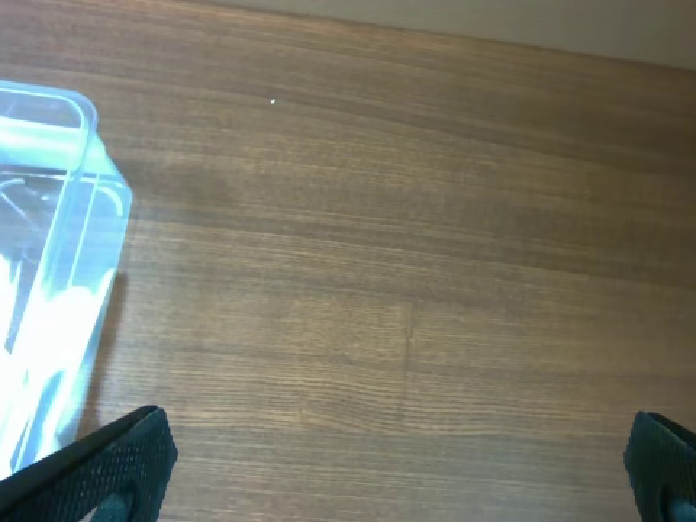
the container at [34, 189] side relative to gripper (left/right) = left
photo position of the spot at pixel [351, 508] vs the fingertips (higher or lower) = lower
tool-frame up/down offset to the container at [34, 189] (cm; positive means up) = -2.9
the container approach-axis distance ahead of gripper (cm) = 27.9
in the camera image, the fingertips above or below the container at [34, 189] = below
